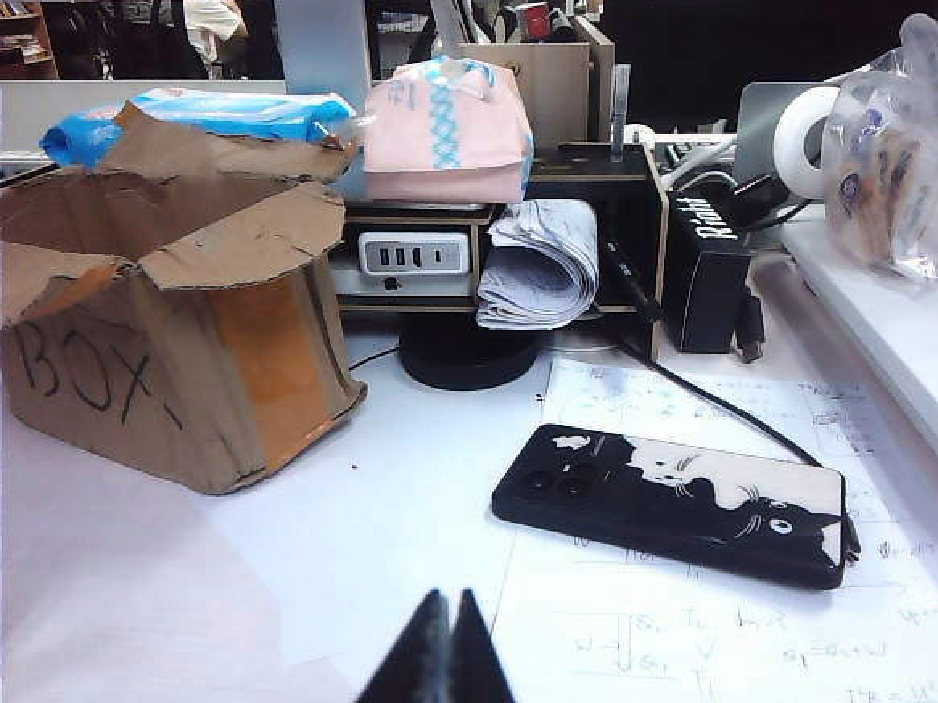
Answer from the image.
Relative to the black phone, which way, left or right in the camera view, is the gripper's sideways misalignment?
Left.
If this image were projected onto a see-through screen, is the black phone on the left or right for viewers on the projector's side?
Right.
